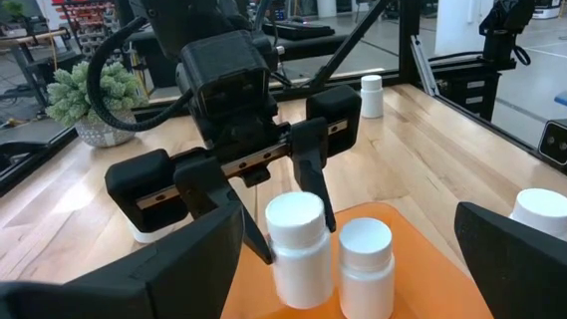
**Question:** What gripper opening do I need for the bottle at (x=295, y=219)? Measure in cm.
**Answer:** 3.5

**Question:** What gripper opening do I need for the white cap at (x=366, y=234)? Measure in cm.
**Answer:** 3.3

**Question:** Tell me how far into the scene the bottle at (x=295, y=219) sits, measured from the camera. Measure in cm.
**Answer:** 18.9

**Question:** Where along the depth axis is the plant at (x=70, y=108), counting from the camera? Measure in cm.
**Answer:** 51.6

